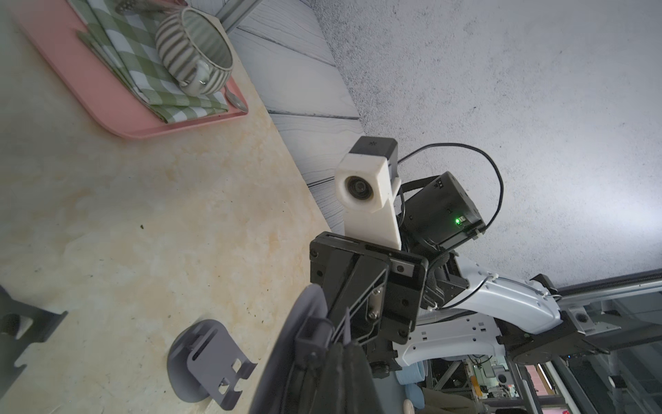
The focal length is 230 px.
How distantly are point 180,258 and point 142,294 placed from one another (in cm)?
5.8

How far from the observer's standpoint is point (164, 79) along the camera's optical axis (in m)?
0.355

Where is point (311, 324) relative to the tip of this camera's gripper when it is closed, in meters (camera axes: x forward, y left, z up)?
(0.008, 0.013, 0.007)

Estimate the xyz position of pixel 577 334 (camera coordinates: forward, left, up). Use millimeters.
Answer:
(329, -339, -152)

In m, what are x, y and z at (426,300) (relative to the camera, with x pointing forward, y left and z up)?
(0.263, -0.099, -0.086)

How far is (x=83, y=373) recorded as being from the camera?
0.206 m

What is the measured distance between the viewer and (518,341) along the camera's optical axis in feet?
1.237

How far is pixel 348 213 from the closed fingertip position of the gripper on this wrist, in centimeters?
8.5

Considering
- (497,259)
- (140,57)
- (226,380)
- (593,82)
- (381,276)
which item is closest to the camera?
(381,276)

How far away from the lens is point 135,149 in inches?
11.90

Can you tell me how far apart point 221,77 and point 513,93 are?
59.7 centimetres

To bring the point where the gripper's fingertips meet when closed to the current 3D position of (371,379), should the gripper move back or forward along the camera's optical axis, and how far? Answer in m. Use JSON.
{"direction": "back", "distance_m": 0.024}

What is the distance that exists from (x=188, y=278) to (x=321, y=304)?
0.914ft

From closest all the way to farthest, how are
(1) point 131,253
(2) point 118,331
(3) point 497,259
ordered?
(2) point 118,331
(1) point 131,253
(3) point 497,259

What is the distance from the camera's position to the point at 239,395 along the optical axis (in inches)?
11.59

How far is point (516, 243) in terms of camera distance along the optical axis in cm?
64.6

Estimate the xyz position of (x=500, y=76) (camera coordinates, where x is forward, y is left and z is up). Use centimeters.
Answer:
(51.1, -35.5, 29.6)

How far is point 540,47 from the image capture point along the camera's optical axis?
1.558 feet

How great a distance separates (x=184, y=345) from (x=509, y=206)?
739mm

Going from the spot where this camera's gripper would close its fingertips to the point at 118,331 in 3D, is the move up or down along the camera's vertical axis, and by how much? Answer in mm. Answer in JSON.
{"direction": "down", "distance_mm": 55}

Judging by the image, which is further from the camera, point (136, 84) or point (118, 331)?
point (136, 84)

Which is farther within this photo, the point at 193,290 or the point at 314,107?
the point at 314,107

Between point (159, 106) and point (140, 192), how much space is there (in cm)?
12.8

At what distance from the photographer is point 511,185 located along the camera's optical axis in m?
0.590

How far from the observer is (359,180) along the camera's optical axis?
0.444 feet

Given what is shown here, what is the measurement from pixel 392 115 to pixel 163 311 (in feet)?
1.955

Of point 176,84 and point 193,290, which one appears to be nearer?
point 193,290
